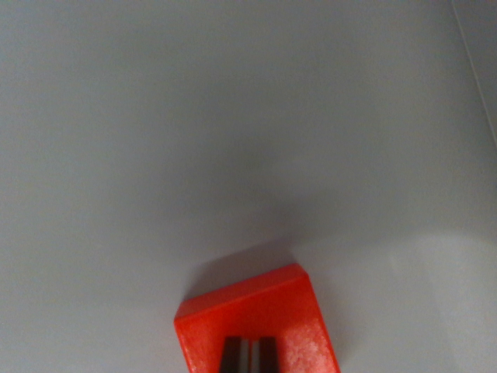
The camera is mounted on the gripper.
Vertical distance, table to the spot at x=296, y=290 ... 1.9 centimeters.
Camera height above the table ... 16.3 centimeters.
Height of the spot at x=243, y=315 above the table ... 1.9 centimeters.
